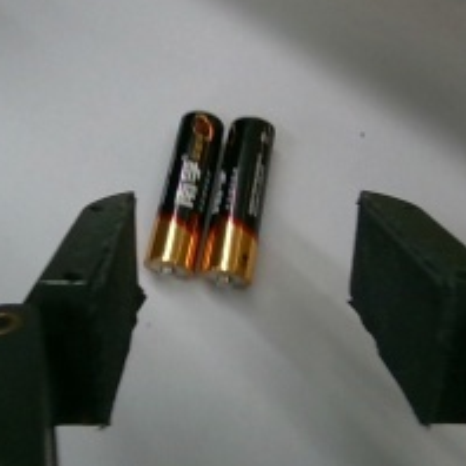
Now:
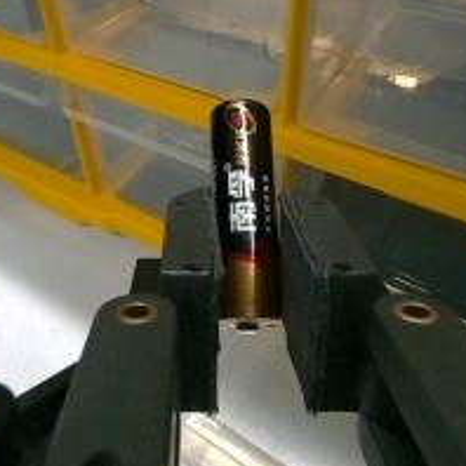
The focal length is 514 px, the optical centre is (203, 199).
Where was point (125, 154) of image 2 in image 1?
out of view
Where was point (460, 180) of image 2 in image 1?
out of view
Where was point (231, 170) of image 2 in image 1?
moved
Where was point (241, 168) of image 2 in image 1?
moved
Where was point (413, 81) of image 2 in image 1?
out of view
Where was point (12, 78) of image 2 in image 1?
out of view
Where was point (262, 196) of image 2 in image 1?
on the gripper
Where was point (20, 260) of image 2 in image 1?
[285, 10]
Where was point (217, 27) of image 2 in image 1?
out of view
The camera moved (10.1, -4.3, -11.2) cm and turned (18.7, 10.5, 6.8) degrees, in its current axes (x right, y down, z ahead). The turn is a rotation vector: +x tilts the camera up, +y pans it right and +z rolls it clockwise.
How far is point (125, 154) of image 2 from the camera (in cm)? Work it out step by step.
Same point in image 1: out of view, so can't triangulate
Depth by eye ≈ 27.6 cm
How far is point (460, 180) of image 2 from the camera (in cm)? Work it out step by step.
Same point in image 1: out of view, so can't triangulate
Depth by eye ≈ 16.8 cm
